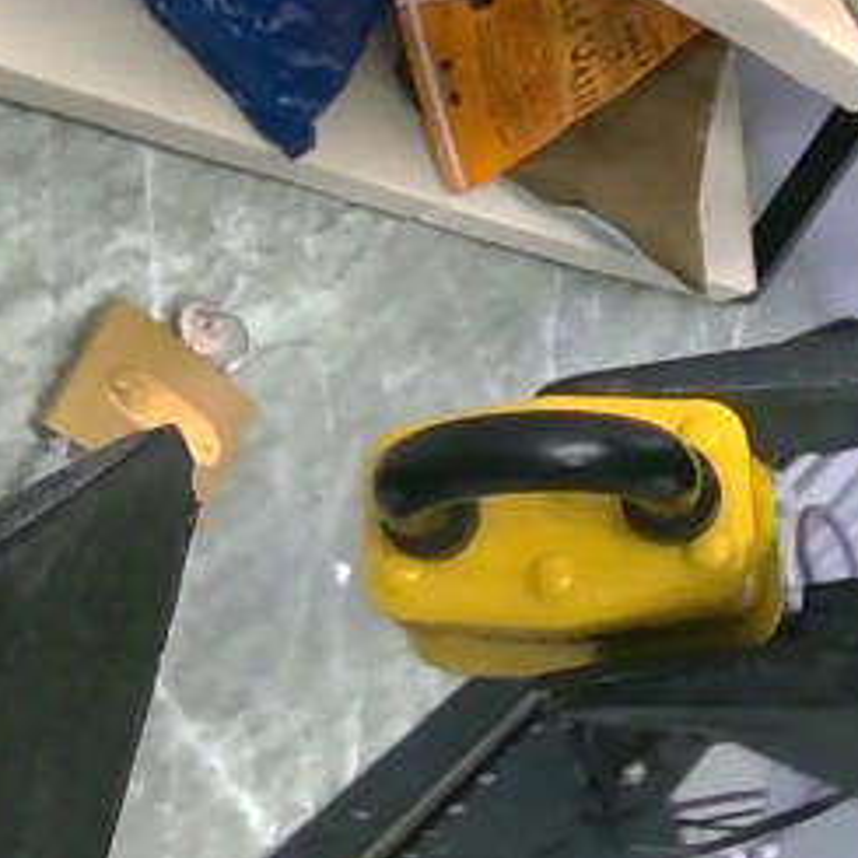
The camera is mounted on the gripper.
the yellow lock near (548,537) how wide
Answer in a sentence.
The yellow lock near (548,537) measures 4.6 centimetres across.
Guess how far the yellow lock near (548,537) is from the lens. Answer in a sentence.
From where the picture was taken, the yellow lock near (548,537) is about 15.3 centimetres away.
